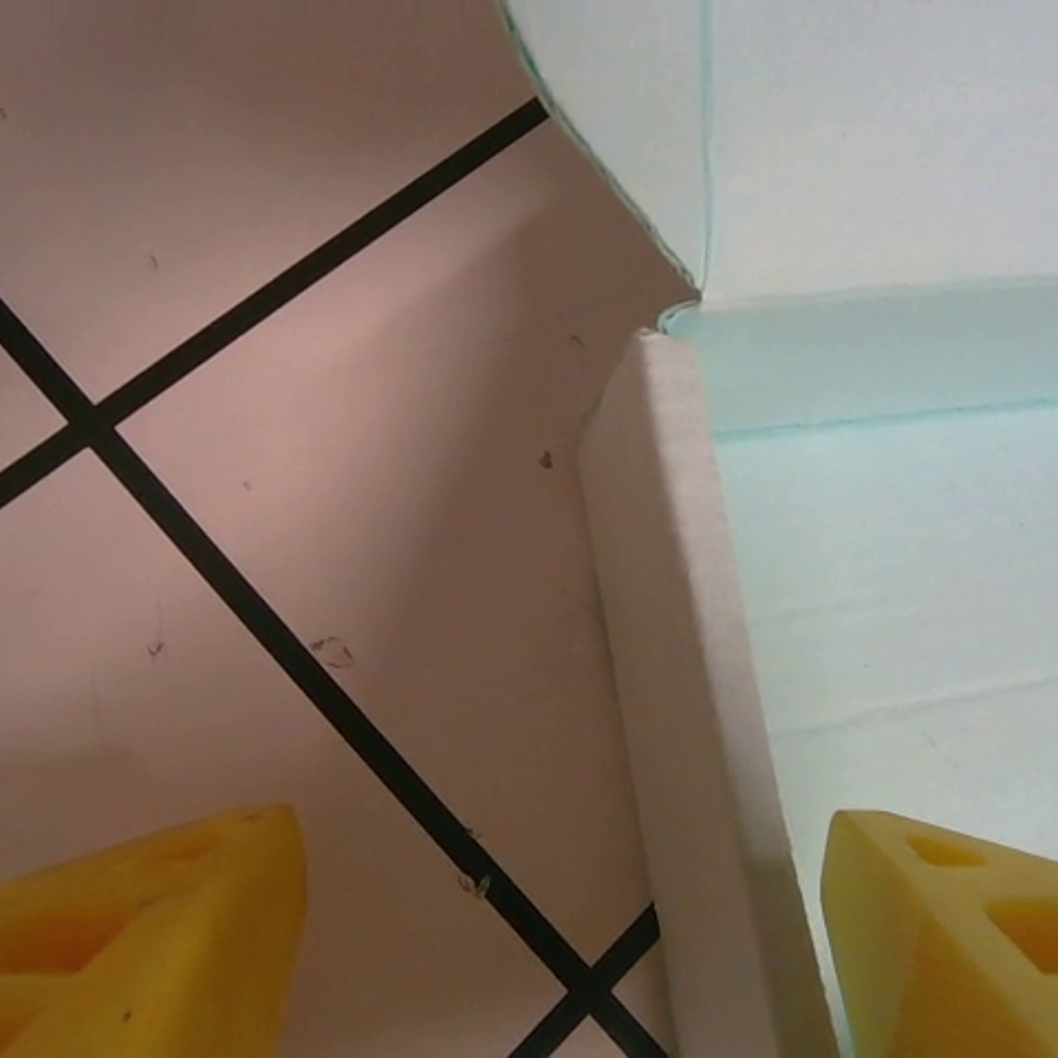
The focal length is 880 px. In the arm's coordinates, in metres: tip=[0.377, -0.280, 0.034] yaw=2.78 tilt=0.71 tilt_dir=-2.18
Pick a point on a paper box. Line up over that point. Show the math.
Paper box: pixel (924, 483)
Where the gripper would land: (526, 827)
Gap right in the picture ≈ 0.064 m
Gap up in the picture ≈ 0.051 m
Picture right, in the arm's axes = (cos(yaw), sin(yaw)) = (cos(2.78), sin(2.78)) = (-0.935, 0.354)
Picture up, in the arm's axes = (-sin(yaw), cos(yaw)) = (-0.354, -0.935)
Move = gap right · picture right + gap up · picture up = 0.064 · (-0.935, 0.354) + 0.051 · (-0.354, -0.935) = (-0.078, -0.025) m
Goal = tip + move = (0.377, -0.280) + (-0.078, -0.025) = (0.299, -0.305) m
Length of the move = √((-0.078)² + (-0.025)²) = 0.082 m
Lined up before the move (within 0.02 m)? 0.082 ≥ 0.02, so no
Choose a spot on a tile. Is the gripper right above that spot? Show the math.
Tile: pixel (131, 159)
Where the gripper would land: (526, 827)
Gap right in the picture ≈ -0.057 m
Gap up in the picture ≈ 0.093 m
Picture right, in the arm's axes = (cos(yaw), sin(yaw)) = (cos(2.78), sin(2.78)) = (-0.935, 0.354)
Picture up, in the arm's axes = (-sin(yaw), cos(yaw)) = (-0.354, -0.935)
Move = gap right · picture right + gap up · picture up = -0.057 · (-0.935, 0.354) + 0.093 · (-0.354, -0.935) = (0.020, -0.107) m
Goal = tip + move = (0.377, -0.280) + (0.020, -0.107) = (0.397, -0.387) m
Length of the move = √(0.020² + (-0.107)²) = 0.109 m
Lined up (within 0.02 m)? 0.109 ≥ 0.02, so no
